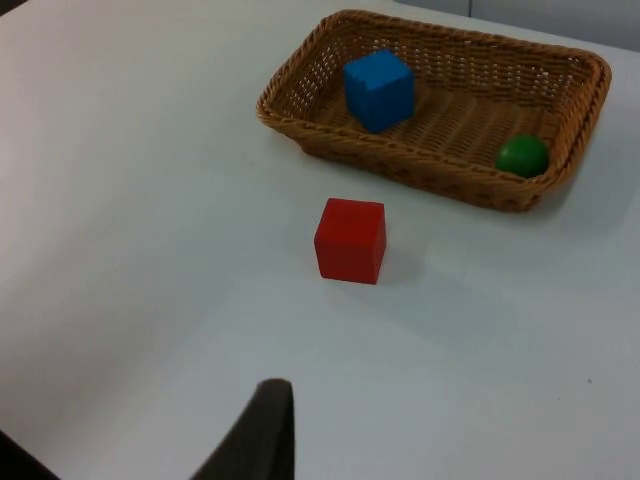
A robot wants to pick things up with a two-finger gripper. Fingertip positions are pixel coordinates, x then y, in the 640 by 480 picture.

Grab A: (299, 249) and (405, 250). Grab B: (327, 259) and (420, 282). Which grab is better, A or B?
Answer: A

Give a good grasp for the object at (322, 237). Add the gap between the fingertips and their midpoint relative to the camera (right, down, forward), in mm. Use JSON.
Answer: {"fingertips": [[312, 241], [394, 251]], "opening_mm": 70, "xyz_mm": [27, -9, 500]}

